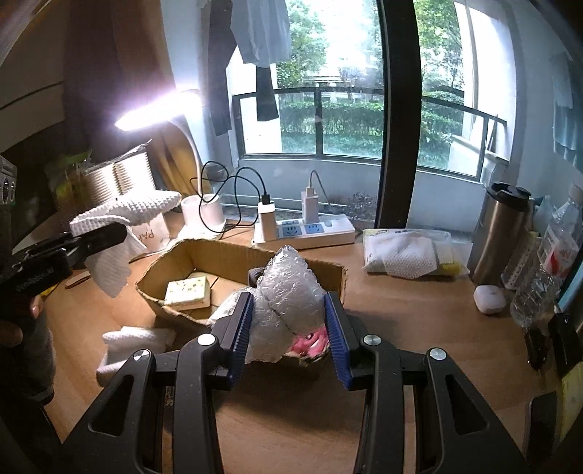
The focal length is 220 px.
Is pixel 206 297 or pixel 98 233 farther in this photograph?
pixel 206 297

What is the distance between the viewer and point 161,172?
0.466 metres

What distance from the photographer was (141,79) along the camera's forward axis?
0.311 metres

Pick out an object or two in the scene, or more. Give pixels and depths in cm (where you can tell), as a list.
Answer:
- pink plush toy (310,341)
- power strip (306,229): 41.9 cm
- cardboard box (237,255): 32.0 cm
- yellow sponge (188,290): 29.2 cm
- steel flask (503,233)

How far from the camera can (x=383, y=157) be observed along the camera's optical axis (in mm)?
448

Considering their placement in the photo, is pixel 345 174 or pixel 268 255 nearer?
pixel 268 255

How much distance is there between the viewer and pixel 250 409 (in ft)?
0.600

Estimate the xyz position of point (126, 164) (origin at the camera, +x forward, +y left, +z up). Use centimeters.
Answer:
(31.9, 29.8, 13.6)

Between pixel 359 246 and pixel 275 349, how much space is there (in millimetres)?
330

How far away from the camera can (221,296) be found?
318 mm

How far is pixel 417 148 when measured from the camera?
0.373 m

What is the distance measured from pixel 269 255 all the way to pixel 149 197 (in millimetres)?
173

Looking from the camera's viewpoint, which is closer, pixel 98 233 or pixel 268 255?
pixel 98 233

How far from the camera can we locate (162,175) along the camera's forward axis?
0.474 metres

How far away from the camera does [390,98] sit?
34.1 centimetres

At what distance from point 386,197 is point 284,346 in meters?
0.429

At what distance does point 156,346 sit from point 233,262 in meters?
0.168

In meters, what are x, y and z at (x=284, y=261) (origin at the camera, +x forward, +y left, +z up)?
(0.134, 0.002, -0.014)
